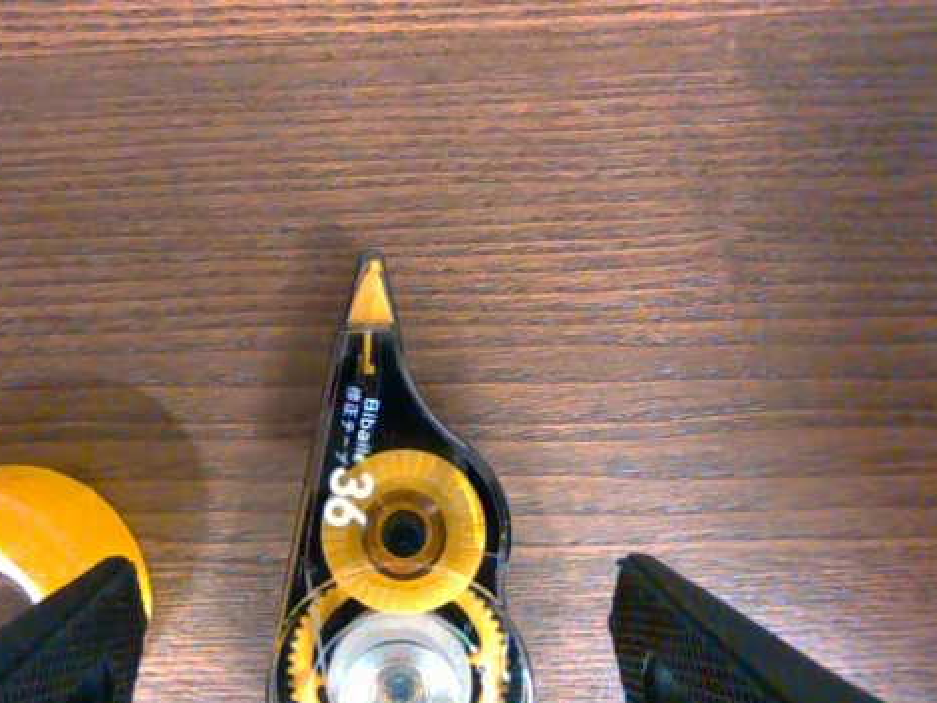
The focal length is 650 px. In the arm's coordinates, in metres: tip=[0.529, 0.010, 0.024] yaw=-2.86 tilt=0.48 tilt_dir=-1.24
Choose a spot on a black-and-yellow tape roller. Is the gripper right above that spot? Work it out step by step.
Black-and-yellow tape roller: at (394, 542)
Spot straight below the gripper: (381, 559)
Gap right in the picture: about 0.002 m
Gap up in the picture: about 0.003 m
Picture right, in the arm's axes = (cos(yaw), sin(yaw)) = (cos(-2.86), sin(-2.86)) = (-0.961, -0.278)
Picture up, in the arm's axes = (-sin(yaw), cos(yaw)) = (0.278, -0.961)
Move = gap right * picture right + gap up * picture up = 0.002 * (-0.961, -0.278) + 0.003 * (0.278, -0.961) = (-0.001, -0.003) m
Goal = tip + move = (0.529, 0.010) + (-0.001, -0.003) = (0.528, 0.007) m
Distance to move = sqrt((-0.001)^2 + (-0.003)^2) = 0.003 m
Lined up (within 0.02 m)? 0.003 < 0.02, so yes
